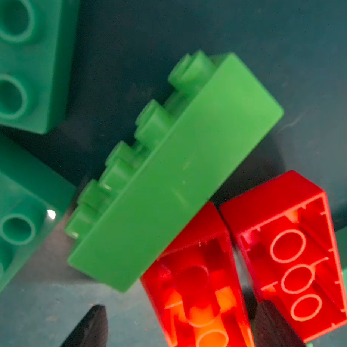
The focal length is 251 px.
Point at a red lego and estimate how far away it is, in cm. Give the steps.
Location: (196, 292)
Edge pixels: (150, 302), (239, 282)
Size in pixels = √((239 - 150)² + (302 - 282)²) = 91 px
Actual size ≈ 3.1 cm
Depth = focal length × actual size / size in pixels = 251 × 3.1 / 91 = 8.6 cm
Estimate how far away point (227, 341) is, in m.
0.10
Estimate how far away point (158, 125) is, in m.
0.07
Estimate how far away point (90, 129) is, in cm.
8.7
